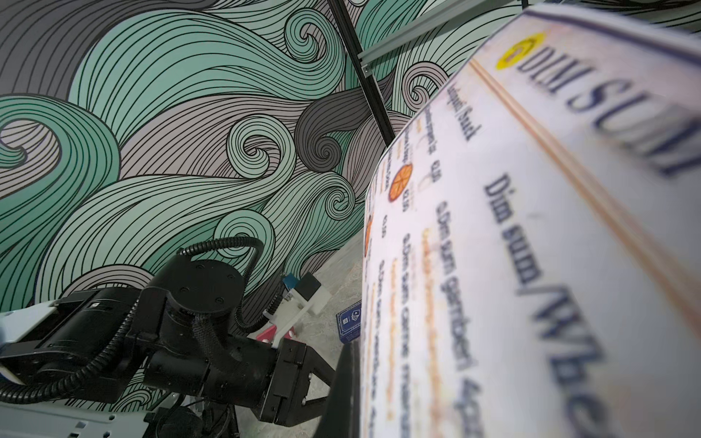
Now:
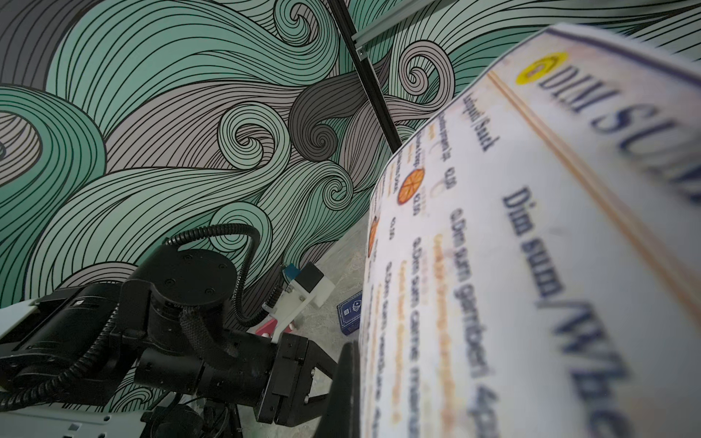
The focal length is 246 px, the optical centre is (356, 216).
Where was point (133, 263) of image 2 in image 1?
[139, 266]
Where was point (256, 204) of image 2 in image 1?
[261, 212]
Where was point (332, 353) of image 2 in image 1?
[329, 360]
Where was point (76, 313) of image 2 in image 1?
[92, 315]
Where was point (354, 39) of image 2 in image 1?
[360, 58]
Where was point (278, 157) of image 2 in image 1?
[283, 168]
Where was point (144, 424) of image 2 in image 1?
[146, 424]
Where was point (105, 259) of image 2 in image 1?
[113, 261]
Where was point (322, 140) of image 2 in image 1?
[326, 152]
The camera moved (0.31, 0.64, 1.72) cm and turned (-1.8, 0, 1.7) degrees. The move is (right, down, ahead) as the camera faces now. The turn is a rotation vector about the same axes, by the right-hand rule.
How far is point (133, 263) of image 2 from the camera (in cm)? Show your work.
Match in image 1: (139, 266)
Lens distortion: small
Corrected for the turn = (139, 266) rotated by (1.8, 0, -1.7) degrees = (142, 264)
Disparity in x = 142 - 133 = 9 px, too small to triangulate
Depth by eye ≈ 49.5 cm
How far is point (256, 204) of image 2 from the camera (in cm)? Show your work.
Match in image 1: (261, 212)
Lens distortion: small
Corrected for the turn = (261, 212) rotated by (1.8, 0, -1.7) degrees = (261, 207)
Disparity in x = 261 - 256 = 5 px, too small to triangulate
Depth by eye ≈ 61.9 cm
